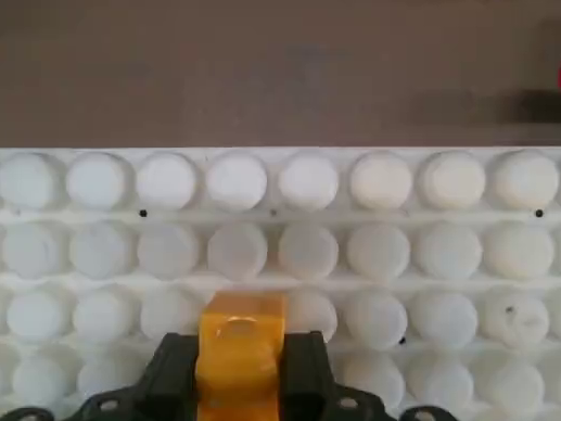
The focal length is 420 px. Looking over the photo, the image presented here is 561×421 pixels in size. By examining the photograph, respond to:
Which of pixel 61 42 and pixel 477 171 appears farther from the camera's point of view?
pixel 61 42

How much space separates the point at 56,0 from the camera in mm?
214

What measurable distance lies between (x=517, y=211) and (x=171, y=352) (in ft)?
0.51

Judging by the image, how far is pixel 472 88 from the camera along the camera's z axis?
216mm

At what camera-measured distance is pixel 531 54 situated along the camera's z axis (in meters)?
0.21

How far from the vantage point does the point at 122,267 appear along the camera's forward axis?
190 mm

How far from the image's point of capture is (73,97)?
21.7 centimetres

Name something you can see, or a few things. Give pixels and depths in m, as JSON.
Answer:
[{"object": "yellow block", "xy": [239, 374], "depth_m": 0.117}]

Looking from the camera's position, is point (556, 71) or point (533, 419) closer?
point (533, 419)

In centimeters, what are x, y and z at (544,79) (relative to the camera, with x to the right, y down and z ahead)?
(13.3, -6.6, 21.6)

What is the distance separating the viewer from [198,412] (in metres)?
0.12

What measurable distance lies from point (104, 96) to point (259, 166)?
0.10m

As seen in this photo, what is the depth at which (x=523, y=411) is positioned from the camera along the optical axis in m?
0.19

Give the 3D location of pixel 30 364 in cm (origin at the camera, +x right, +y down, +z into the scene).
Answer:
(-11.8, 7.3, 19.2)

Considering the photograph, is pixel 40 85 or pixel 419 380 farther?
pixel 40 85

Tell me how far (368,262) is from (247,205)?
0.192ft

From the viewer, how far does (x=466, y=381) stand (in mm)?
189

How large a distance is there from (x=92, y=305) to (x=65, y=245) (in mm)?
31
